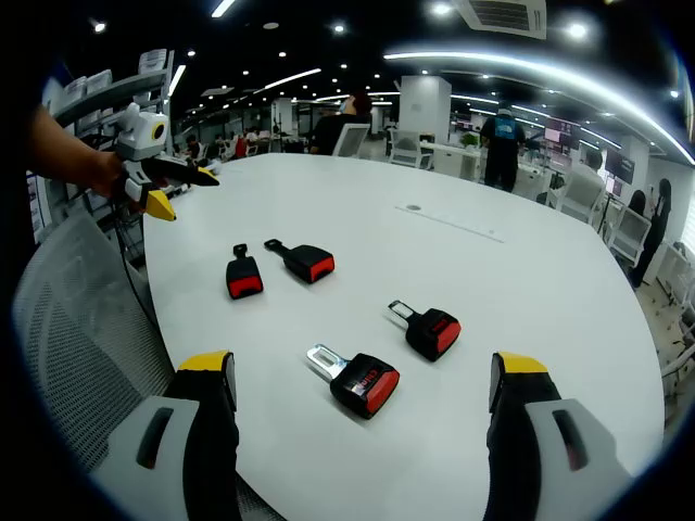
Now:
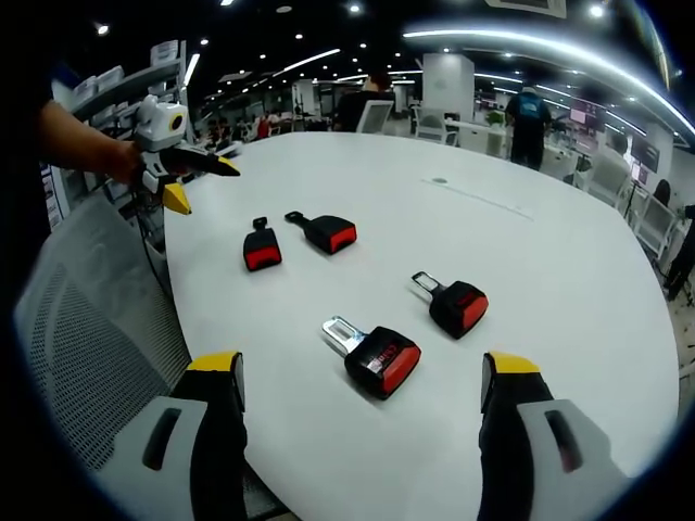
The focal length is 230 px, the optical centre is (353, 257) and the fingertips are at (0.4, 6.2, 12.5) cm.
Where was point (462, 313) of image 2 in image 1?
[436, 338]
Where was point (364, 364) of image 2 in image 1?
[349, 387]
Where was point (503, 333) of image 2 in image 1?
[476, 355]
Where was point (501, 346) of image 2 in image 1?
[473, 368]
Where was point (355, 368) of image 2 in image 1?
[340, 392]
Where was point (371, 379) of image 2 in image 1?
[356, 401]
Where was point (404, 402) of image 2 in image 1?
[385, 422]
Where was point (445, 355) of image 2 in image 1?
[422, 378]
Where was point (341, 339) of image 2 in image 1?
[325, 365]
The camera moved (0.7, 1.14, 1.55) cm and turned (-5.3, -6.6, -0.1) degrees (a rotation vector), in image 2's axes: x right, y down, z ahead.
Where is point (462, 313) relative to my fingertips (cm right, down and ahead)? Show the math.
Match in image 1: (436, 338)
Lens distortion: small
Corrected for the turn = (436, 338) rotated by (5.3, 6.6, 0.1) degrees = (464, 318)
Disparity in y = 318 − 313 = 5 px, too small to triangulate
Depth by eye ≈ 18.5 cm
Right of the camera ≈ 9.7 cm
Down from the camera ≈ 4.9 cm
Offset = (right, down, depth) − fingertips = (9.7, 4.9, 18.5) − (0.4, 6.2, 12.5) = (9.3, -1.3, 6.0) cm
Between the fingers? no
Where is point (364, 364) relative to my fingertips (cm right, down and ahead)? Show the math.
Match in image 1: (349, 387)
Lens distortion: too large to triangulate
Depth by eye ≈ 15.5 cm
Right of the camera ≈ 0.8 cm
Down from the camera ≈ 7.7 cm
Offset = (right, down, depth) − fingertips = (0.8, 7.7, 15.5) − (0.4, 6.2, 12.5) = (0.4, 1.5, 3.0) cm
Between the fingers? no
